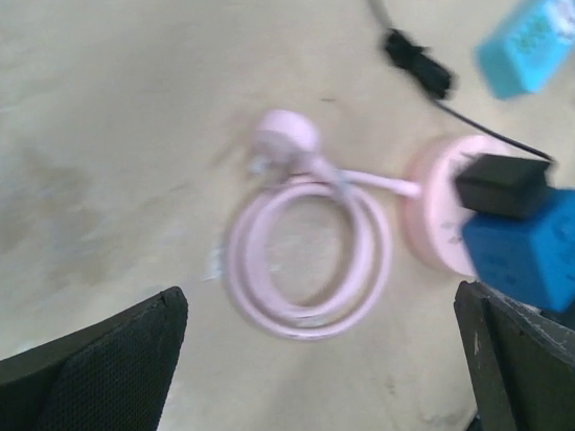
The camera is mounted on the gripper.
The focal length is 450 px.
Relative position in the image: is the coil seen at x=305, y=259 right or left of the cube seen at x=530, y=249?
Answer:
left
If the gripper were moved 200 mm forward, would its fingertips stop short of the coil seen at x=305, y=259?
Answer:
No.
